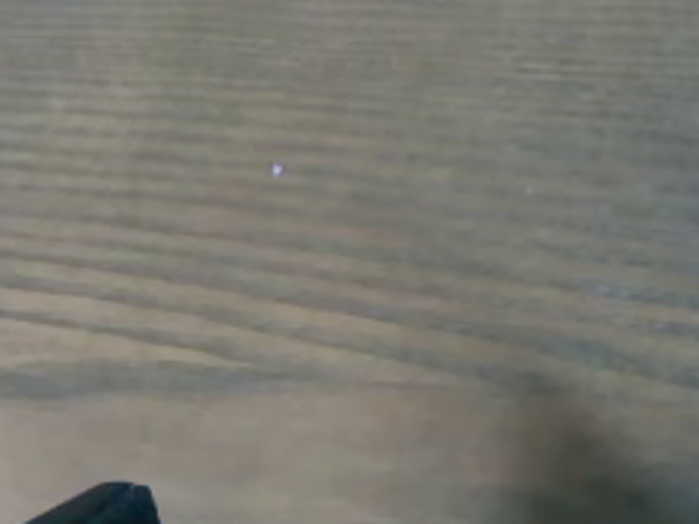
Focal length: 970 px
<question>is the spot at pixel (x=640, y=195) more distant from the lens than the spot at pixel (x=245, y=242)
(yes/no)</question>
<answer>no</answer>
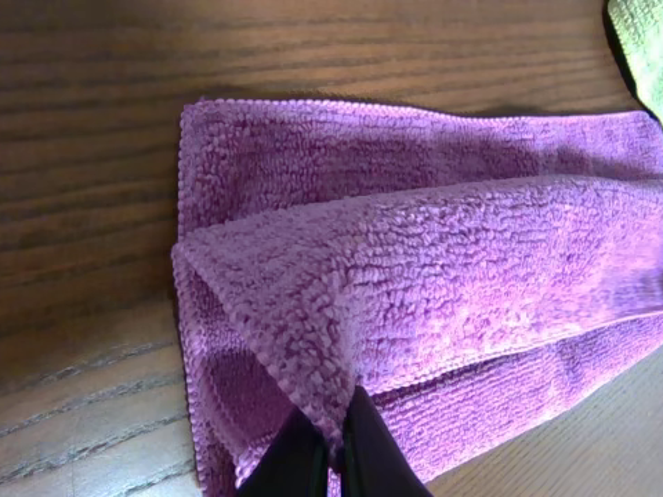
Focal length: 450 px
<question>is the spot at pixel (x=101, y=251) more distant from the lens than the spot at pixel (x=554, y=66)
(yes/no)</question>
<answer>no</answer>
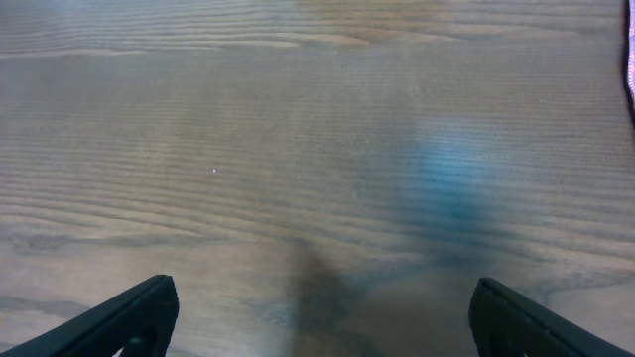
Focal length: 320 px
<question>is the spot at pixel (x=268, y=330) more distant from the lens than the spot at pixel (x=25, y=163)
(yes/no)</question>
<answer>no</answer>
